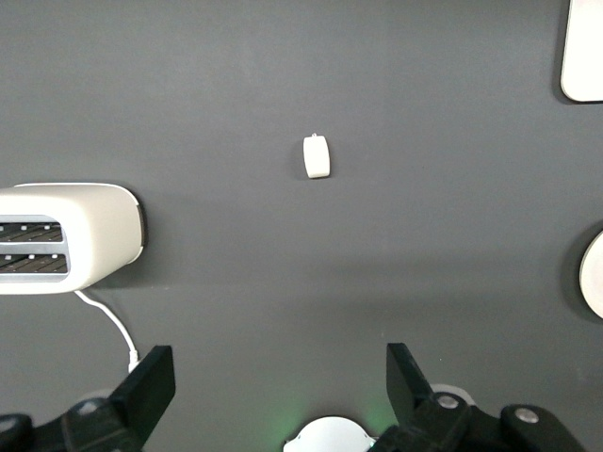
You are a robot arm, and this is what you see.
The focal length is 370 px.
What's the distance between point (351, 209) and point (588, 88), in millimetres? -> 402
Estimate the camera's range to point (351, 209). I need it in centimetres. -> 60.5
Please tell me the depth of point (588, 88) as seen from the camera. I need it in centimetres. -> 55.3
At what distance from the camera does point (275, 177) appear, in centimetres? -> 59.6
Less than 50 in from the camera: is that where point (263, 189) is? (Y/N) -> Y
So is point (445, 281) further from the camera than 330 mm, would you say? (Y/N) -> Y
